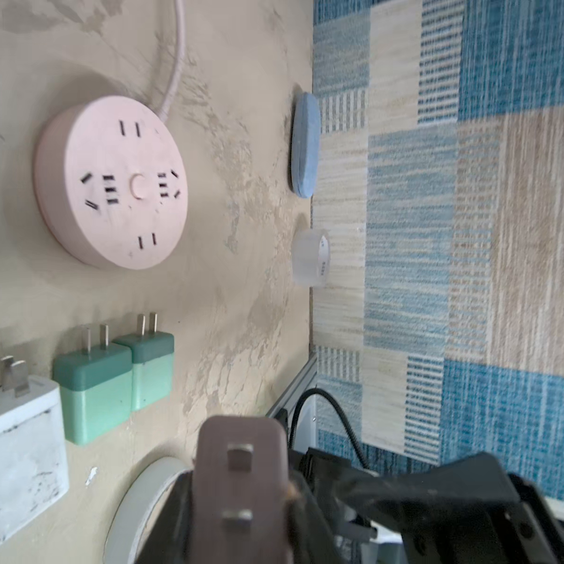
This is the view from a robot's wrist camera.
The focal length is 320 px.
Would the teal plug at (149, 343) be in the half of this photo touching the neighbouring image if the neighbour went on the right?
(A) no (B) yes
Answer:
A
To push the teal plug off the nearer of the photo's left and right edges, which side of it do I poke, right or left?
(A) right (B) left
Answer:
A
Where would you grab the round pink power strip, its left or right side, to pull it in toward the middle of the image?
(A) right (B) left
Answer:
A
